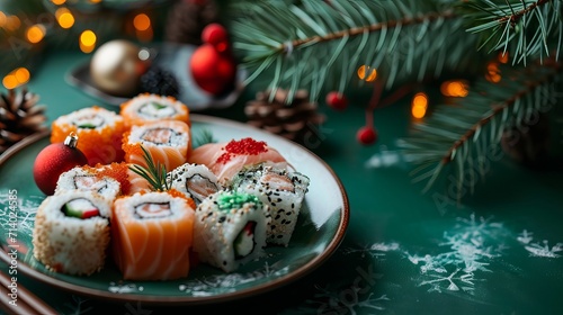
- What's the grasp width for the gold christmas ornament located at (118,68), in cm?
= 4.4
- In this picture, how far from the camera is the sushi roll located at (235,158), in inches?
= 26.3
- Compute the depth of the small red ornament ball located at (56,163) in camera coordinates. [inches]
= 25.7
